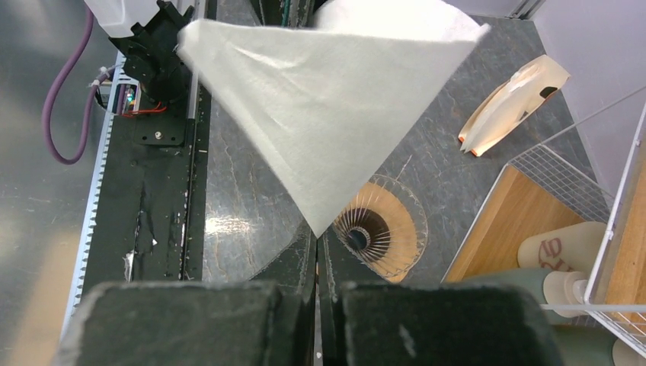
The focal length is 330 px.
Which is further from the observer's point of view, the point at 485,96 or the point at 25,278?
the point at 485,96

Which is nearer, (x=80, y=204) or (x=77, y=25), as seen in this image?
(x=80, y=204)

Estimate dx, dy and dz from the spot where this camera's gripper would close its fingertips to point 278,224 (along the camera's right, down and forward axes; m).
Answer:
(-0.061, 0.042, 0.330)

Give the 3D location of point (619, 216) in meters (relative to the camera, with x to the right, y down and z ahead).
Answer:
(0.261, 0.029, 0.285)

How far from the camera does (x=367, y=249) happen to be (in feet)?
1.142

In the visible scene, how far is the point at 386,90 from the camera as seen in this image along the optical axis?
0.091 metres

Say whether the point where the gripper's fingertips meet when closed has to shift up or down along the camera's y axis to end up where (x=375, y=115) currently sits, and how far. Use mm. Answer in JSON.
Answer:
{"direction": "up", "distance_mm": 37}

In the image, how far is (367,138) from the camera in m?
0.098

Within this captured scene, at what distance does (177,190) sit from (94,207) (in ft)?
0.347

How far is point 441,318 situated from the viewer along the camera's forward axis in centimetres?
3.2

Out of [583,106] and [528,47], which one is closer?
[583,106]

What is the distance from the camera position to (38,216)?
42.4 cm

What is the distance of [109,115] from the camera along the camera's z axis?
49.2cm

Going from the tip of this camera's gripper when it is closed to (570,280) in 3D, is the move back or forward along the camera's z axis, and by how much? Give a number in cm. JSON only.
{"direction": "forward", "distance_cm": 18.2}

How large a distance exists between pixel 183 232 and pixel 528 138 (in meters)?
0.630

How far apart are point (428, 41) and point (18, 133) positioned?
1.932 feet

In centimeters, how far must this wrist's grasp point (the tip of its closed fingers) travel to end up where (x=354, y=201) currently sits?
20.9

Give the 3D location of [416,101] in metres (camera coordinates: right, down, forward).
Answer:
(0.027, -0.023, 0.093)

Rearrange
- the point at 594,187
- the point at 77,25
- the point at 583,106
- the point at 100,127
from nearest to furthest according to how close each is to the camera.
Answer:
the point at 100,127
the point at 77,25
the point at 594,187
the point at 583,106

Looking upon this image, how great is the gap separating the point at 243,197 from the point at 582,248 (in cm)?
45.3

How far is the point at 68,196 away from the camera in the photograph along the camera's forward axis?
440 mm

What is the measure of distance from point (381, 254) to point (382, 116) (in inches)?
10.46

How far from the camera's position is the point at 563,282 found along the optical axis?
332 millimetres

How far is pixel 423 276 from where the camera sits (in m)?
0.489

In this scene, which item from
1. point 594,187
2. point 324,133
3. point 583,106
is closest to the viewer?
point 324,133

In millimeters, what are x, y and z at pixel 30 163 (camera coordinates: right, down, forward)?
(-400, -28, 446)

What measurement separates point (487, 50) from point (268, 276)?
2.544ft
